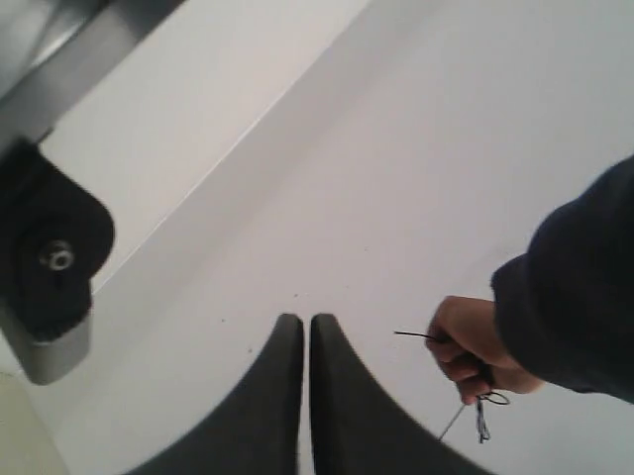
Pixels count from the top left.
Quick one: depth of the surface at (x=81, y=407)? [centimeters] Maybe 104.6 cm.
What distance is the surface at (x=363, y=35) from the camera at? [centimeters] Maybe 131.3 cm.
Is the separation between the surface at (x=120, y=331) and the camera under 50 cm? no
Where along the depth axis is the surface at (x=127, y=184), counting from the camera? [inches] That's 44.2 in.
